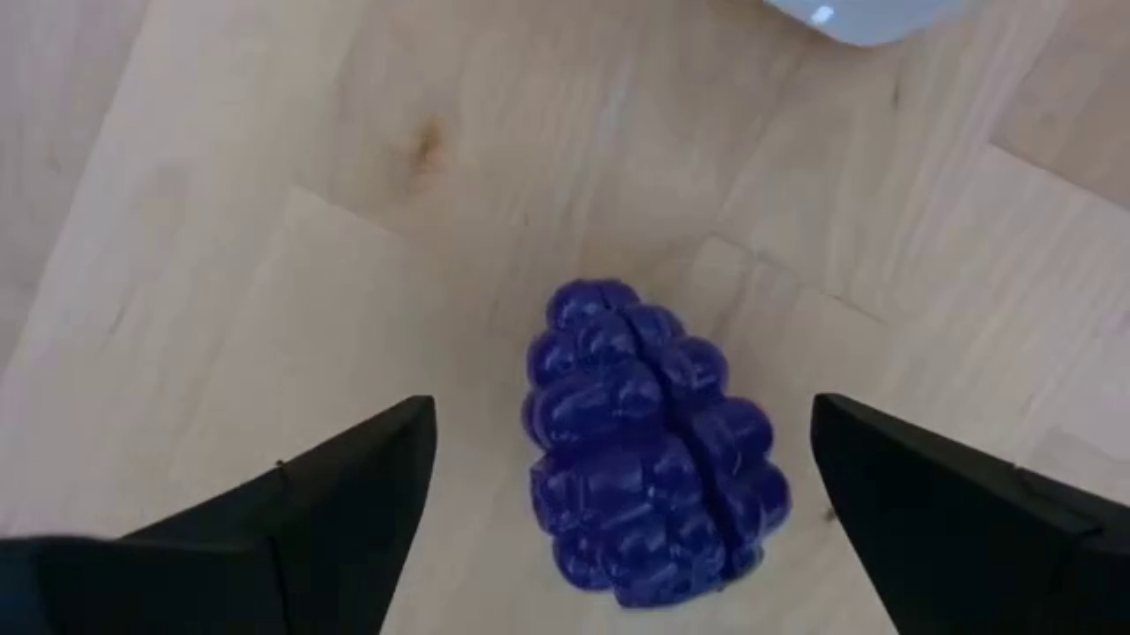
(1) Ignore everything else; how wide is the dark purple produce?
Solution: About 4.3cm across.
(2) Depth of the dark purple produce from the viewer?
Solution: Depth: 9.5cm.
